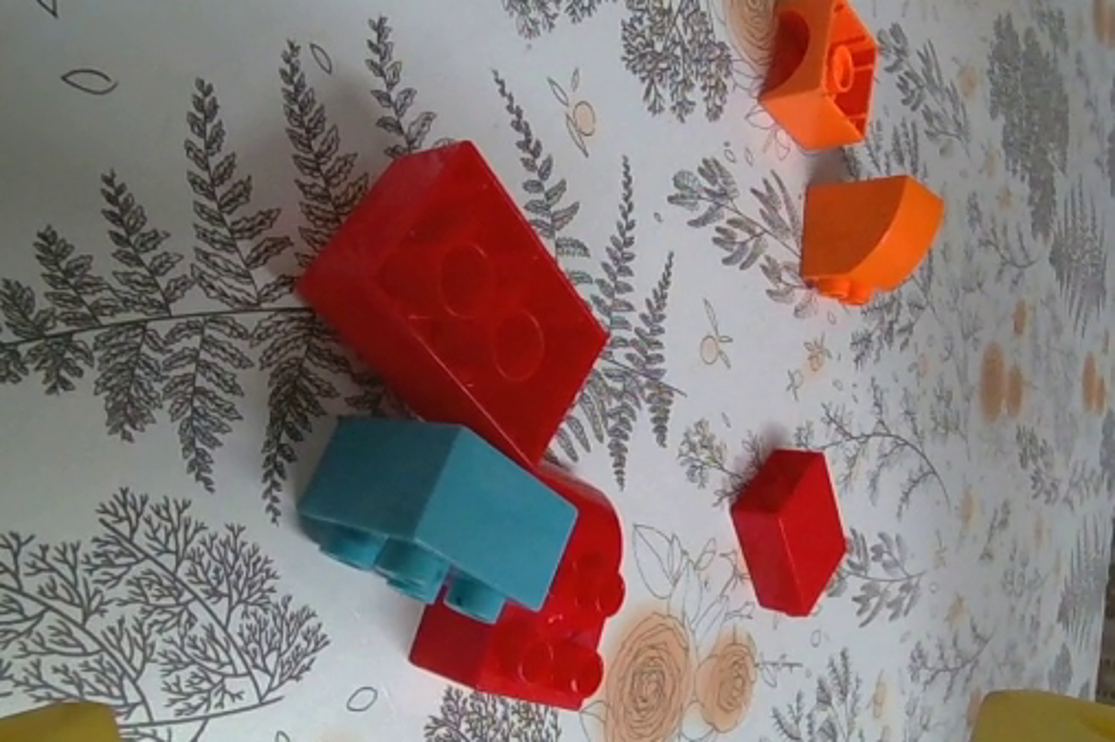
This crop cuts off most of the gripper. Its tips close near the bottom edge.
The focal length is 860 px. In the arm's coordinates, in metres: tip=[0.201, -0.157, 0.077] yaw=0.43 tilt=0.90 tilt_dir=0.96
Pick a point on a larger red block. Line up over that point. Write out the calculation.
Larger red block: at (538, 657)
Going straight down, the gripper lands at: (246, 627)
Error right in the picture ~ 0.043 m
Error up in the picture ~ -0.011 m
Picture right, in the arm's axes = (cos(yaw), sin(yaw)) = (cos(0.43), sin(0.43)) = (0.909, 0.417)
Picture up, in the arm's axes = (-sin(yaw), cos(yaw)) = (-0.417, 0.909)
Move = error right * picture right + error up * picture up = 0.043 * (0.909, 0.417) + (-0.011) * (-0.417, 0.909) = (0.044, 0.008) m
New position = tip + move = (0.201, -0.157) + (0.044, 0.008) = (0.245, -0.149) m
Length of the move = sqrt(0.044**2 + 0.008**2) = 0.045 m
Lined up before moving (within 0.02 m)? 0.045 >= 0.02, so no
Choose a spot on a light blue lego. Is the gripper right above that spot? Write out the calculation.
Light blue lego: at (418, 503)
Going straight down, the gripper lands at: (246, 627)
Error right in the picture ~ 0.011 m
Error up in the picture ~ 0.021 m
Picture right, in the arm's axes = (cos(yaw), sin(yaw)) = (cos(0.43), sin(0.43)) = (0.909, 0.417)
Picture up, in the arm's axes = (-sin(yaw), cos(yaw)) = (-0.417, 0.909)
Move = error right * picture right + error up * picture up = 0.011 * (0.909, 0.417) + 0.021 * (-0.417, 0.909) = (0.001, 0.024) m
New position = tip + move = (0.201, -0.157) + (0.001, 0.024) = (0.202, -0.133) m
Length of the move = sqrt(0.001**2 + 0.024**2) = 0.024 m
Lined up (within 0.02 m)? 0.024 >= 0.02, so no
